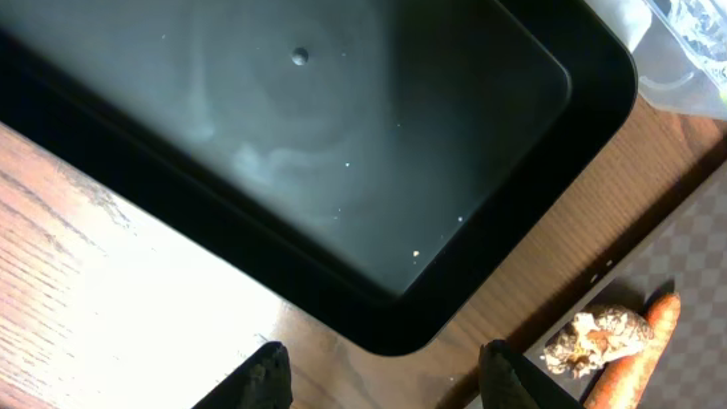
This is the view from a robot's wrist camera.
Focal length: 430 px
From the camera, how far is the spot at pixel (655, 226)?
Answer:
Roughly 25.5 cm.
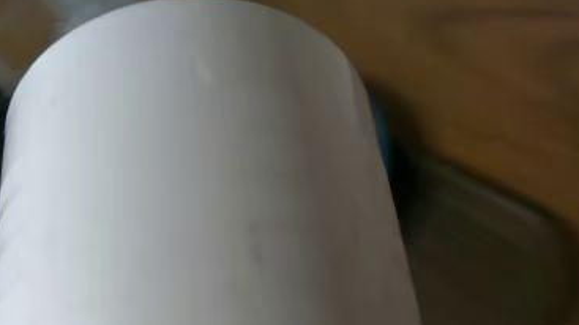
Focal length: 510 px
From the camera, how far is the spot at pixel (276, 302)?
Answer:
Roughly 6.4 cm.
